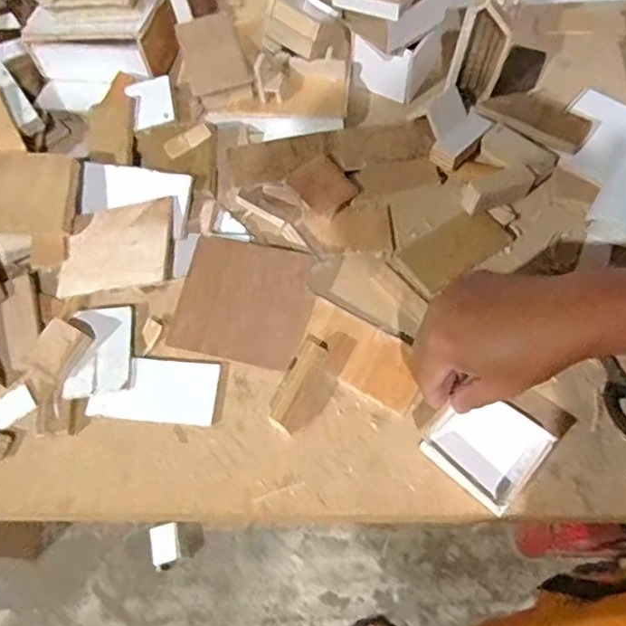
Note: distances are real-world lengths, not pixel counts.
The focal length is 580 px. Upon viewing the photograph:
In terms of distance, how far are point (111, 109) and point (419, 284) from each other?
33.4 centimetres

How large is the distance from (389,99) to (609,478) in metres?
0.403

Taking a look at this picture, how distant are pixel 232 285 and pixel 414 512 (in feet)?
0.754

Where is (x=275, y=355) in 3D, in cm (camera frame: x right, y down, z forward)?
(-3.0, 3.4, 46.5)

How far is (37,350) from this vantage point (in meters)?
0.461

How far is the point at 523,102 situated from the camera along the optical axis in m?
0.551

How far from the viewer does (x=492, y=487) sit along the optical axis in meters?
0.417

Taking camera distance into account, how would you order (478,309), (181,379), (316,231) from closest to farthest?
(478,309), (181,379), (316,231)

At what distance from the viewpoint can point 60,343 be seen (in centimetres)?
45.5

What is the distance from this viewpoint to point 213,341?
0.472 meters

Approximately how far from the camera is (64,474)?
1.459 feet

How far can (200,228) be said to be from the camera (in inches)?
20.26

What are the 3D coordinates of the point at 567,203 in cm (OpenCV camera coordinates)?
(22.8, -9.8, 51.6)

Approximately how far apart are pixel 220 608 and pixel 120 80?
3.255 ft

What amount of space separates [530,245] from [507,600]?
35.09 inches

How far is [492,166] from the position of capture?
536mm

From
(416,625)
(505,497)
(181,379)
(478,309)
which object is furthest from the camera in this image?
(416,625)

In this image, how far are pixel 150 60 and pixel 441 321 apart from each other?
41.7 centimetres

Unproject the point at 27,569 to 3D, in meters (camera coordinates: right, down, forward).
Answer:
(-0.567, 0.510, 1.152)

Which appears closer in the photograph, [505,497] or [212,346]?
[505,497]

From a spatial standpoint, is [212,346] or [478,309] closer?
[478,309]

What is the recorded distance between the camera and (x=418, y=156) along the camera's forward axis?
557mm

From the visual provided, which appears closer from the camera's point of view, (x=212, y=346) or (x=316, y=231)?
(x=212, y=346)
